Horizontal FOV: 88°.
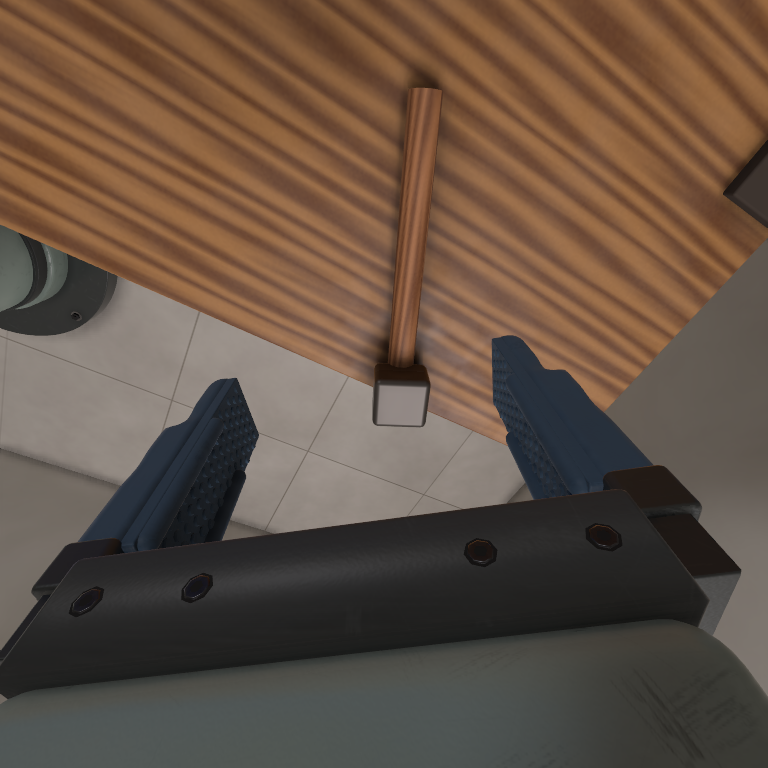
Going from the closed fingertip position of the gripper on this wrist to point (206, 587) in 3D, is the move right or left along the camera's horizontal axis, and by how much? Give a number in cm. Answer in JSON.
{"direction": "left", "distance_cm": 2.1}

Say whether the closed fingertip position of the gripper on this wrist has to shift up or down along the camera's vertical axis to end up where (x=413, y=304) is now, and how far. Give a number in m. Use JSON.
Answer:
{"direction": "up", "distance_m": 0.063}

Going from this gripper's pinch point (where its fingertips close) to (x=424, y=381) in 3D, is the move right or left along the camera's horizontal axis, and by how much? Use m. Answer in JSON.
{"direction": "right", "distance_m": 0.038}

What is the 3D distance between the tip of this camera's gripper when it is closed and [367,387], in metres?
1.063

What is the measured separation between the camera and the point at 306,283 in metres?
0.313

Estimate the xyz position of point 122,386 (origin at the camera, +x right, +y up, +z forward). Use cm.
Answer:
(-78.6, -0.8, 119.1)

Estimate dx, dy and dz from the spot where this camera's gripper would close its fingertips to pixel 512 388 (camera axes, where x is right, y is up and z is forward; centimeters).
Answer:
(4.4, 0.1, -3.7)

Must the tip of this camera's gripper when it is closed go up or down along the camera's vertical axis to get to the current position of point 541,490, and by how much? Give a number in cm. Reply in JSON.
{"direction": "down", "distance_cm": 2.7}

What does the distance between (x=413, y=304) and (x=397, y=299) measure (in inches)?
0.50

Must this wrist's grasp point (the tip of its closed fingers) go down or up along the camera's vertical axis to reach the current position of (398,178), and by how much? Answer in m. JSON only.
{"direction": "up", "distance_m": 0.146}

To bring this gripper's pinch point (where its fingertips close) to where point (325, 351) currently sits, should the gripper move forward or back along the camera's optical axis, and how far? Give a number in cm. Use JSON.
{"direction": "forward", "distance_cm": 18.9}

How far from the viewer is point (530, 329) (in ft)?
1.107

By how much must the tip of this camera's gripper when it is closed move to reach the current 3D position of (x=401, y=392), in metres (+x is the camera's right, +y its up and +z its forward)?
(0.020, -0.005, 0.158)

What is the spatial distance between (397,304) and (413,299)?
13 millimetres

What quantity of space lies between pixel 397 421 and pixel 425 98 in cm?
22.1

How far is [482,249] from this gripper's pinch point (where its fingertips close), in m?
0.201

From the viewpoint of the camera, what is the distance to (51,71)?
244mm

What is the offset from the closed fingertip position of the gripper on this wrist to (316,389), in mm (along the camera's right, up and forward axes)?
(-201, -15, 1061)

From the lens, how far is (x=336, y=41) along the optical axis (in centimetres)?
24.1

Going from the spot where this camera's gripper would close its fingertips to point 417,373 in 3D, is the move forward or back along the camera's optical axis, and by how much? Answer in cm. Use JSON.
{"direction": "forward", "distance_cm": 16.8}
